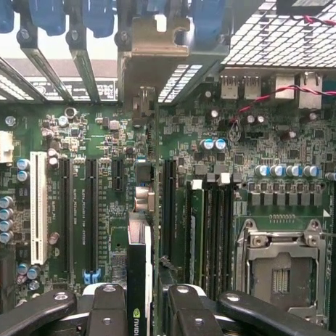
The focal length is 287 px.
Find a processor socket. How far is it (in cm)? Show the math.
Pixel: (281, 273)
Edges: (235, 271), (324, 271)
Span in the image = 324 − 235 = 89 px
True span ≈ 7.7 cm
Depth = focal length × true span ÷ span in the image = 287 × 7.7 ÷ 89 = 24.8 cm
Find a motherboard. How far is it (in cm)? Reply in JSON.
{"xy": [107, 137], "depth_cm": 22.8}
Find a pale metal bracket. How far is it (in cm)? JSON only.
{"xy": [153, 50], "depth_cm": 11.7}
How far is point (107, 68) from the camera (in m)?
0.223
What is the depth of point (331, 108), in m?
0.232
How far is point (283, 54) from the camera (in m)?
0.172
